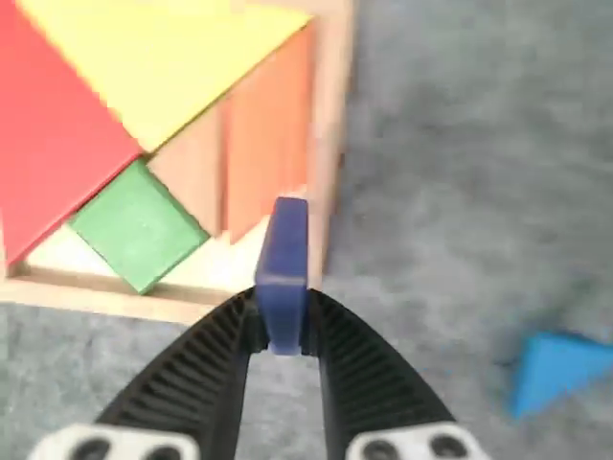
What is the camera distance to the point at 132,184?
0.147m

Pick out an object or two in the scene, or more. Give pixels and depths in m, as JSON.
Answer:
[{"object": "yellow triangle", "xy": [163, 57], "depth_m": 0.137}, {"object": "square wooden tray", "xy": [333, 114], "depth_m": 0.142}, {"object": "light blue triangle", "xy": [556, 369], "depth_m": 0.161}, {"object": "grey carpet", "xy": [479, 145], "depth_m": 0.149}, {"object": "red triangle", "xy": [48, 145], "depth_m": 0.144}, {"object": "green square", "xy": [139, 225], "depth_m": 0.151}]

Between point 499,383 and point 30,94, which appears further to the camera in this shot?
point 499,383

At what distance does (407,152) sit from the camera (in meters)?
0.151

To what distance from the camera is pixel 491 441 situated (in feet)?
0.597

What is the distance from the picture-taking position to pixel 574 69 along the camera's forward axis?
0.143 metres

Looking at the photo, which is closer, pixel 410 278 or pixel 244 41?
pixel 244 41

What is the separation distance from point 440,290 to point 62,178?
140 millimetres

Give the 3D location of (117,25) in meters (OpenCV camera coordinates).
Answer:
(-0.061, -0.064, 0.134)

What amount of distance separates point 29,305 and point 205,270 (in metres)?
0.072

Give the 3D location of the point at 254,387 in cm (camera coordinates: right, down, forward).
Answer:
(-2.5, 6.5, 17.8)

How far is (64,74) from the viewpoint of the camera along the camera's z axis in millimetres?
138

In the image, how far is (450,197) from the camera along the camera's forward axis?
0.507ft

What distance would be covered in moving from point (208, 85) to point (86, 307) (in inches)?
3.67

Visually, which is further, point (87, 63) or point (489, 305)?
point (489, 305)

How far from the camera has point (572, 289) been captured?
0.162m

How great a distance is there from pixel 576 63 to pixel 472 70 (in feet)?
0.111

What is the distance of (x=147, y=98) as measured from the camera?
0.140 m
